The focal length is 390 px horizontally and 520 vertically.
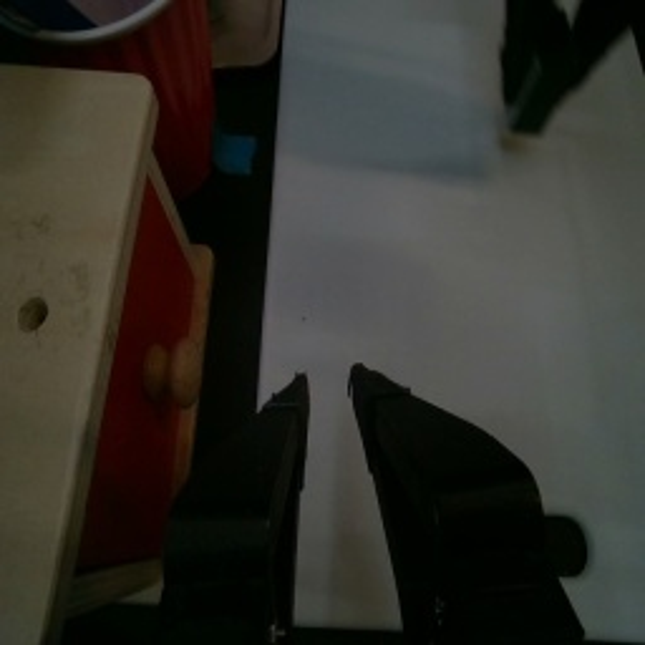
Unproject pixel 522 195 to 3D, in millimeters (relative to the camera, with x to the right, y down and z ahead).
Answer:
(130, -63, 253)

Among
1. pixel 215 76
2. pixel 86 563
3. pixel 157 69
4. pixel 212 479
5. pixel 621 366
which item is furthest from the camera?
pixel 215 76

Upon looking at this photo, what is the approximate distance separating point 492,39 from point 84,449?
327mm

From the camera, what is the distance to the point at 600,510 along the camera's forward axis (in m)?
0.202

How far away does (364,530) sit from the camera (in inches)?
7.80

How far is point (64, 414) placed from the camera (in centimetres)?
10.9

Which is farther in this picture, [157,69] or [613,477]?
[613,477]

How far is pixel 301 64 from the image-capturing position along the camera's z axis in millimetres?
281

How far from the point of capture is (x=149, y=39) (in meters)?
0.159

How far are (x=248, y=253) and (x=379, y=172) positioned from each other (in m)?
0.095

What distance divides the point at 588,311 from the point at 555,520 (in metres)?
0.096

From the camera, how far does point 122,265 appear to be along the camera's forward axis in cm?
12.5

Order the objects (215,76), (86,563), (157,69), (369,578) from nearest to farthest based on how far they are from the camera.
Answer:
1. (86,563)
2. (157,69)
3. (369,578)
4. (215,76)

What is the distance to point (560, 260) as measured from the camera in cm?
24.1

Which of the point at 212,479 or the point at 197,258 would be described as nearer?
the point at 212,479

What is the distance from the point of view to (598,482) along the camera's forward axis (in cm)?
20.6

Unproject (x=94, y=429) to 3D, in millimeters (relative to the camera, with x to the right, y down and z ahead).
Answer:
(-67, 23, 113)

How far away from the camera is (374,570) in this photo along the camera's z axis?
0.633ft

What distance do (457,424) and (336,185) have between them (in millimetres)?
183

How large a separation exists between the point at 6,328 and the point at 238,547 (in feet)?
0.314

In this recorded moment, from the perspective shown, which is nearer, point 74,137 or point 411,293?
point 74,137

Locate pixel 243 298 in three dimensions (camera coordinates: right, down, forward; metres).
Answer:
(-0.049, -0.012, 0.233)

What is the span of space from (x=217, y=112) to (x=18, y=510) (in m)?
0.225
